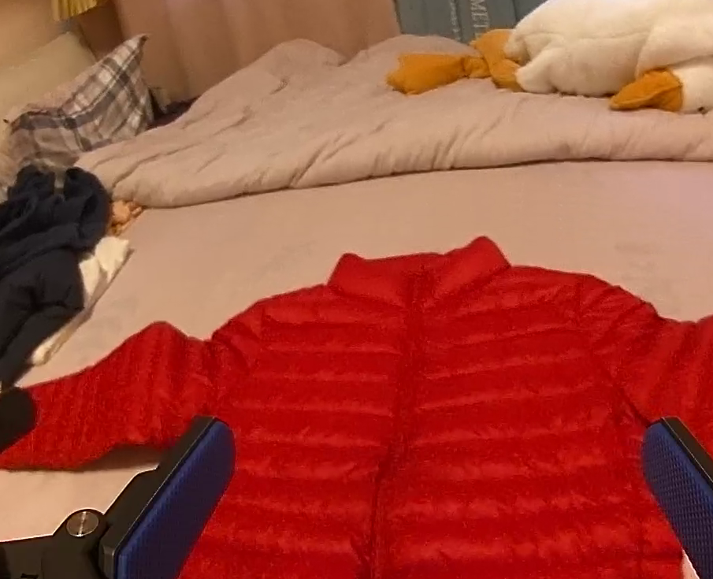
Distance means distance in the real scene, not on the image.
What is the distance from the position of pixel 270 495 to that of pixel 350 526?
0.070 m

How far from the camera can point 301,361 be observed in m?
0.451

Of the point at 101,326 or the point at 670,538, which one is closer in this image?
the point at 670,538

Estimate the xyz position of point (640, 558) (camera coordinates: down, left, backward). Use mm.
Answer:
(164, -161, -221)

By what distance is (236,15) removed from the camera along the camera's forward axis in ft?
4.559

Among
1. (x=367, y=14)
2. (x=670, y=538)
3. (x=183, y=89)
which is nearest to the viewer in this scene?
(x=670, y=538)

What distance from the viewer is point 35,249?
2.319 ft

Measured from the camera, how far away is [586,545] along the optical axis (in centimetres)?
23.9

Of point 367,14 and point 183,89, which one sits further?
point 183,89

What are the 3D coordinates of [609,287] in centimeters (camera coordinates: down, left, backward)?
(-0.1, -22.7, -39.8)

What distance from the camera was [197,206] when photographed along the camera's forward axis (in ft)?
2.995

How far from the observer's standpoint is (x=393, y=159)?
769 millimetres

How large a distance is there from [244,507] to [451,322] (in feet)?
0.802

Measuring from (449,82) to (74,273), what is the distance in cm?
83.5

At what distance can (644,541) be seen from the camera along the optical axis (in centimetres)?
22.6

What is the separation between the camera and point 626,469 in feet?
0.870

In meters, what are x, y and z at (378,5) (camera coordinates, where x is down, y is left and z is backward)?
(-0.837, -0.035, -1.264)

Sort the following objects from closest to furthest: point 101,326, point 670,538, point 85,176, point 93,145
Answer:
point 670,538, point 101,326, point 85,176, point 93,145

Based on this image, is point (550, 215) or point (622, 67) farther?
point (622, 67)

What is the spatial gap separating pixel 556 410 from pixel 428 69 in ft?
2.819

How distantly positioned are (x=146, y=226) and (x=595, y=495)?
907mm

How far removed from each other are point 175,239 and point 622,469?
0.769m

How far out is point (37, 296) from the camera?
0.626 m
